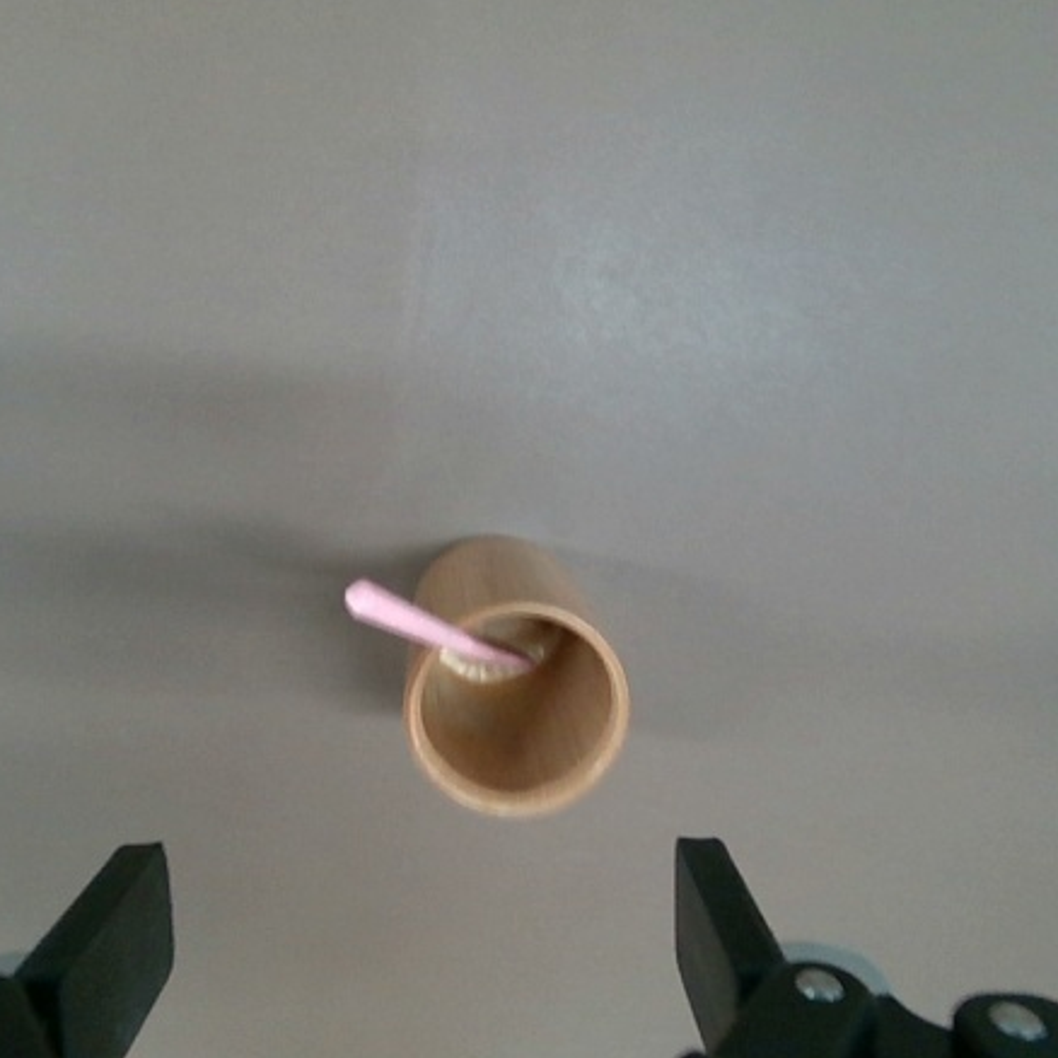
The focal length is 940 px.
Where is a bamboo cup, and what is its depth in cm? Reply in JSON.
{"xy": [513, 747], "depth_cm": 39.2}
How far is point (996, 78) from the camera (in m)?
0.411
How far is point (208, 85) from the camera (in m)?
0.399
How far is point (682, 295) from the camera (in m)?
0.425
